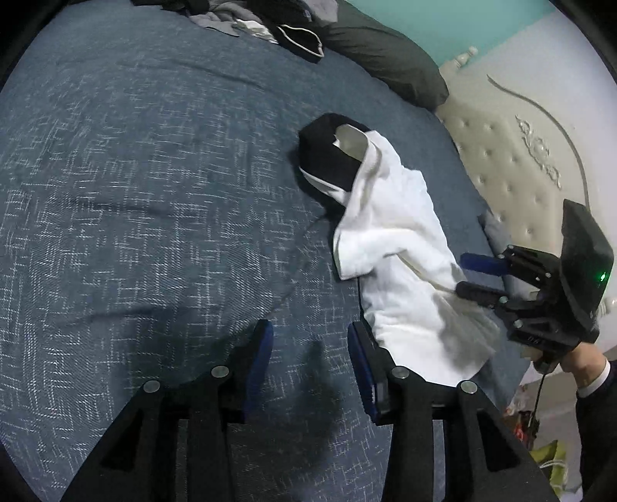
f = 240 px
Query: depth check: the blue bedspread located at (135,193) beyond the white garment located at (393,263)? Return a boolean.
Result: False
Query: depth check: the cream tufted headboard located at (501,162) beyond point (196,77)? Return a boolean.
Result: True
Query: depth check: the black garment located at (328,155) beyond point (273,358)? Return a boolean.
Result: True
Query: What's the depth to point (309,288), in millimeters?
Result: 182
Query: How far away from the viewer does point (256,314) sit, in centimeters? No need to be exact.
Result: 15
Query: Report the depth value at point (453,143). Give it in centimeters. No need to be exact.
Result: 91
